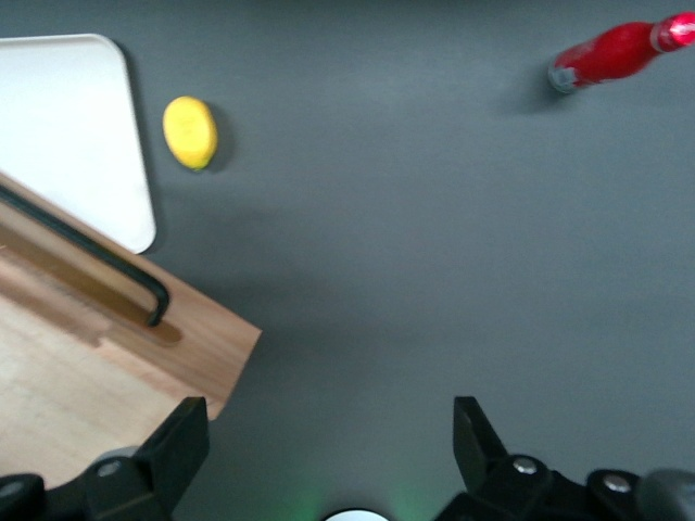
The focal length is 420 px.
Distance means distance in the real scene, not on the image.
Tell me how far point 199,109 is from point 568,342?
0.605m

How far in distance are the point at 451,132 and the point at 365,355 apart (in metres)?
0.334

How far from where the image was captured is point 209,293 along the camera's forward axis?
0.586m

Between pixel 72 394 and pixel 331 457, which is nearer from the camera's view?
pixel 72 394

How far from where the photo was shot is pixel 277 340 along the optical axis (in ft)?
1.989

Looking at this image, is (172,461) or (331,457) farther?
(331,457)

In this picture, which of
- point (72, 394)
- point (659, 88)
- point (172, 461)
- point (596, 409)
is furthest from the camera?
point (596, 409)

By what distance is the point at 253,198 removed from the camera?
555 mm

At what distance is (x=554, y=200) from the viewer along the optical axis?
1.876 feet

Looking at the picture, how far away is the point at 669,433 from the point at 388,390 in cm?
47.1

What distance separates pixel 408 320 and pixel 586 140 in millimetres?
343

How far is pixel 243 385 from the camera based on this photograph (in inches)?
24.46

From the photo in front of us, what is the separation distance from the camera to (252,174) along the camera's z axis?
1.797ft

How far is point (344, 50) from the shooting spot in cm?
51.6

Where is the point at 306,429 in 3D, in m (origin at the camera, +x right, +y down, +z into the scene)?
(-0.071, 0.260, 0.644)

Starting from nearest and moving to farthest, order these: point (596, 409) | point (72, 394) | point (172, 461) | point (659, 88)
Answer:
point (172, 461)
point (72, 394)
point (659, 88)
point (596, 409)

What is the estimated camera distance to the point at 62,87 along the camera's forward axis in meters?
0.511

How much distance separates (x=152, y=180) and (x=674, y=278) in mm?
748

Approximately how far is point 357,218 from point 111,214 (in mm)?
327

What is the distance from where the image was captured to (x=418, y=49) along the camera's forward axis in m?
0.519

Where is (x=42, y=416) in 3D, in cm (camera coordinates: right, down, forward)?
(-16.1, 8.1, 21.6)

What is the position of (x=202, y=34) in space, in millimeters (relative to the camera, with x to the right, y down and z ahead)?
(-183, -276, 505)

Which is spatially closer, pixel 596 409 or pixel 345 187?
pixel 345 187
